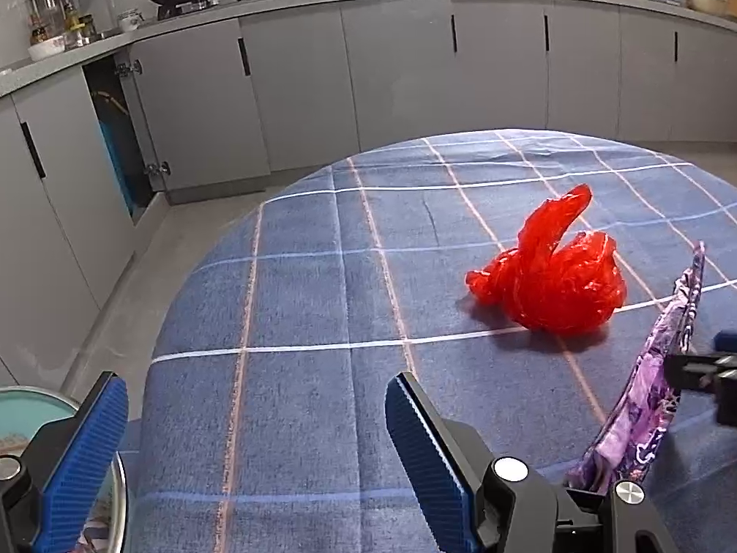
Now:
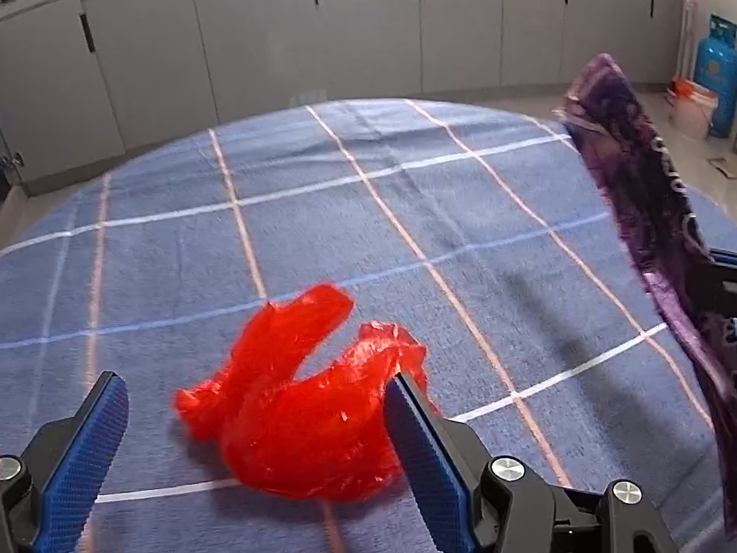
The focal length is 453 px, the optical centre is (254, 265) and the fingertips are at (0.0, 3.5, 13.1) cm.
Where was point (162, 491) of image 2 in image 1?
[461, 335]
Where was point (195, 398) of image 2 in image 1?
[485, 272]
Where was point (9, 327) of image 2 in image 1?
[304, 244]
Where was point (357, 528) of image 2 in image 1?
[589, 355]
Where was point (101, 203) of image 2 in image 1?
[354, 175]
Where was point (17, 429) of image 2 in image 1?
[335, 303]
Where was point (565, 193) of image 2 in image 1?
[676, 200]
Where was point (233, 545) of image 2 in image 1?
[512, 365]
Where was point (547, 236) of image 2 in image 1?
[665, 223]
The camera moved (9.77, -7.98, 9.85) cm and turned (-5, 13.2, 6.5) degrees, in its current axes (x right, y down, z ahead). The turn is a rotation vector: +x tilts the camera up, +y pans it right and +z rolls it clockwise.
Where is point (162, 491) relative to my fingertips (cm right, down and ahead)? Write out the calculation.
In image 1: (461, 335)
Lens distortion: too large to triangulate
Depth by eye: about 15.8 cm
Right of the camera: about -3.6 cm
Down from the camera: about 8.8 cm
Offset = (right, down, depth) - fingertips = (-3.6, 8.8, 15.8) - (0.0, 3.5, 13.1) = (-3.6, 5.3, 2.7) cm
Between the fingers? no
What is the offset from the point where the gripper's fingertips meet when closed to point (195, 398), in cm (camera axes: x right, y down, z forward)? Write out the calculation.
In image 1: (485, 272)
Lens distortion: significant, but it mostly cancels in the depth
Corrected for the turn = (485, 272) rotated by (5, -13.2, -6.5) degrees = (364, 215)
Disparity in y = 215 - 398 = -183 px
Pixels from centre = 215 - 265 = -50 px
Depth = (focal length * move down - pixels from centre * move ahead) / disparity = (453 * (-7.98) - (-50) * 9.85) / (-183) = (-3614.94 - (-492.5)) / (-183) = -3122.44 / (-183) = 17.1 cm
Right of the camera: about -2.3 cm
Down from the camera: about 5.2 cm
Offset = (right, down, depth) - fingertips = (-2.3, 5.2, 17.1) - (0.0, 3.5, 13.1) = (-2.3, 1.7, 4.0) cm
Between the fingers? no
